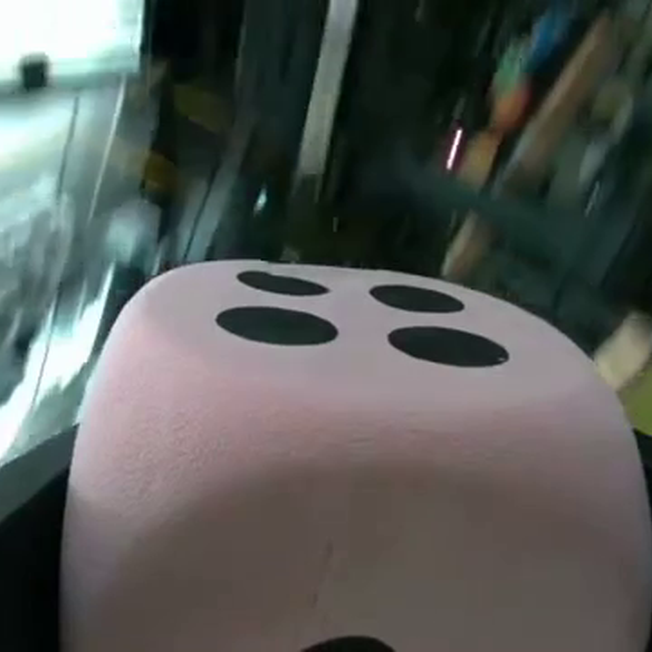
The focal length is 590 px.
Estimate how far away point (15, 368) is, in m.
4.20
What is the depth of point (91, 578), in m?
0.06
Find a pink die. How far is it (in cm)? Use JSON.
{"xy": [359, 477], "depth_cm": 6.0}
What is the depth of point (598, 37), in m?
1.53
